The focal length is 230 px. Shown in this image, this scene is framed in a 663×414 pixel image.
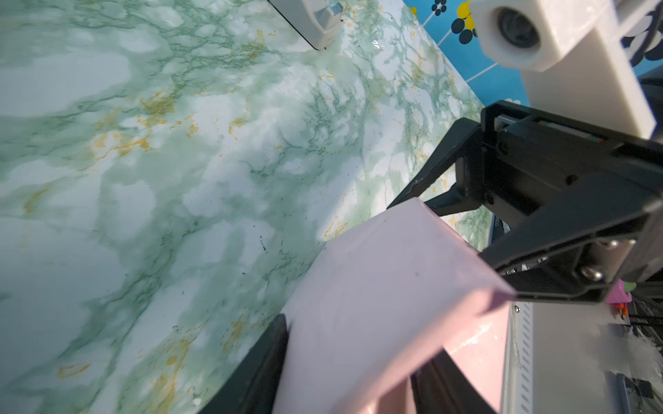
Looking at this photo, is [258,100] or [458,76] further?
[458,76]

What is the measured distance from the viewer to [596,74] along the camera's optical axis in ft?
0.297

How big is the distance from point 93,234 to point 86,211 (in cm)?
1.5

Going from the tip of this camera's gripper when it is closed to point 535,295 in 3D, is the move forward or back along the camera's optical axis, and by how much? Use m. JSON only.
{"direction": "forward", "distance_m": 0.018}

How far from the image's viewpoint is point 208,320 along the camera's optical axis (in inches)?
6.45

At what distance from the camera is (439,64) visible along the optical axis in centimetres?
49.0

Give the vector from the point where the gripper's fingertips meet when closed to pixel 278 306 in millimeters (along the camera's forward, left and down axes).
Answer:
(96, 54, 36)

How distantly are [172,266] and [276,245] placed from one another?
0.241 ft

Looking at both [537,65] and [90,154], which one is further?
[90,154]

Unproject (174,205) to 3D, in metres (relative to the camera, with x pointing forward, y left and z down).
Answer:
(0.174, 0.129, 0.009)

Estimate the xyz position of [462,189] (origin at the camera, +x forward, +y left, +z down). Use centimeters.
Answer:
(17.0, -8.5, -0.1)

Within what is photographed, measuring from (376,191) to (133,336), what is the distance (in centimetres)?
23.6

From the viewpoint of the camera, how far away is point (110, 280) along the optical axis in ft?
0.475

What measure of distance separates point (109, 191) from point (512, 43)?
245 mm

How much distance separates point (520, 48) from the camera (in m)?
0.096

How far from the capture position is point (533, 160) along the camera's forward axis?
0.402 feet

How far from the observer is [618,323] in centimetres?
54.9

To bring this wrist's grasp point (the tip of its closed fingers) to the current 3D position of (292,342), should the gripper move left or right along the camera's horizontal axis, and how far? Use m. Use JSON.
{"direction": "left", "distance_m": 0.018}

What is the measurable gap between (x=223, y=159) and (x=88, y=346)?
0.135 meters

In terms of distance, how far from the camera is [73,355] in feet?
0.423

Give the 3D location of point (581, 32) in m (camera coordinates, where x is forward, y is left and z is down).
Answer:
(0.077, -0.078, -0.049)

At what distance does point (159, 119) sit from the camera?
185mm

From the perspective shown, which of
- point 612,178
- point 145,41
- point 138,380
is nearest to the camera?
point 612,178

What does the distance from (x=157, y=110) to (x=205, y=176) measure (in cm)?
6.2

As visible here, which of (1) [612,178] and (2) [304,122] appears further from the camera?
(2) [304,122]

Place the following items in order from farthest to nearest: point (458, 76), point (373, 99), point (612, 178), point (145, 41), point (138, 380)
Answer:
point (458, 76)
point (373, 99)
point (145, 41)
point (138, 380)
point (612, 178)

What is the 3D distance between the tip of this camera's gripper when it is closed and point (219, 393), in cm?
4.8
